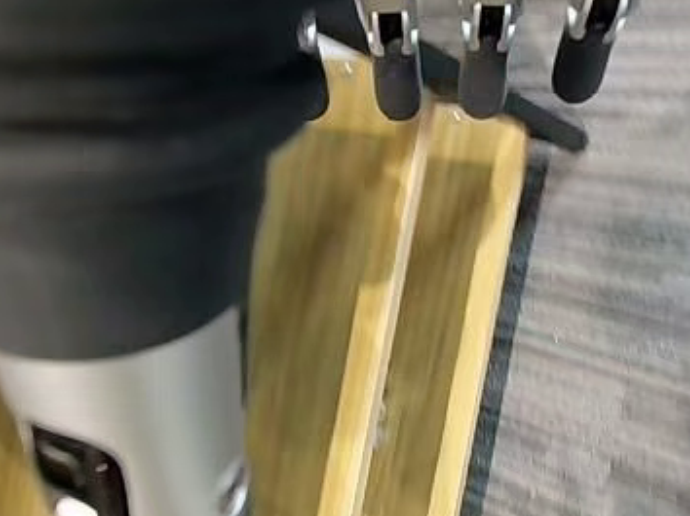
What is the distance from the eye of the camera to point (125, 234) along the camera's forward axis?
51 mm

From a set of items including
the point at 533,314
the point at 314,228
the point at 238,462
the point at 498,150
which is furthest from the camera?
the point at 533,314

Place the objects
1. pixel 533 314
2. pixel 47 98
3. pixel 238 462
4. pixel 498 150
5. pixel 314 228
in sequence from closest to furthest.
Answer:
pixel 47 98
pixel 238 462
pixel 314 228
pixel 498 150
pixel 533 314

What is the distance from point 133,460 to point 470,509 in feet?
2.427

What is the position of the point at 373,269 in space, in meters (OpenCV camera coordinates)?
(0.022, 0.009, 0.473)

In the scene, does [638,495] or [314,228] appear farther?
[638,495]

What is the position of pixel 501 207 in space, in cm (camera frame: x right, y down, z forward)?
(15.9, -5.2, 61.3)

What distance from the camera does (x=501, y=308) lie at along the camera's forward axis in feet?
2.325

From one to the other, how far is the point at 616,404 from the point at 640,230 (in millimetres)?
180

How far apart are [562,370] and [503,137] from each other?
263 mm

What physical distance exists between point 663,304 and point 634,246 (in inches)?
2.53

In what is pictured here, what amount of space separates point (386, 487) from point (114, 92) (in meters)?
0.682

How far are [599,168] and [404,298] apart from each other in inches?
9.86

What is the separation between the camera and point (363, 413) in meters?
0.479

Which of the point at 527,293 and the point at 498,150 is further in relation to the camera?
the point at 527,293

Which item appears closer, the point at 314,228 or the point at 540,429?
the point at 314,228

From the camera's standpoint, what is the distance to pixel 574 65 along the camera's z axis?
0.532 ft

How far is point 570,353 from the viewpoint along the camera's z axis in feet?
2.166

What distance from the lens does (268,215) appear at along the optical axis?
1.694 feet

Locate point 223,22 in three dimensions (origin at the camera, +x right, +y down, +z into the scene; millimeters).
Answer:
(-10, -19, 48)

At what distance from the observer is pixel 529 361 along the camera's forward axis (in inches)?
27.07

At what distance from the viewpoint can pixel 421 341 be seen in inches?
25.59

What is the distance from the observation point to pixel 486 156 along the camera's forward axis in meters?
0.611
